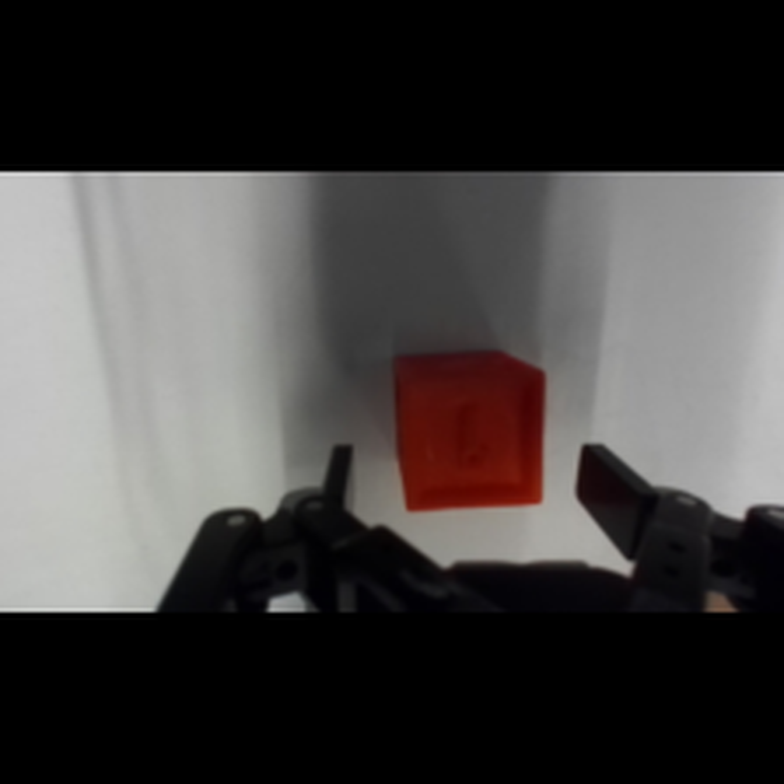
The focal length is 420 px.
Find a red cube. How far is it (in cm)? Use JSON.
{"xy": [470, 425], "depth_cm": 16.7}
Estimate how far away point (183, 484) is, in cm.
21.5
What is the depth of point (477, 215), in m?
0.194
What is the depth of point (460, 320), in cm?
20.4
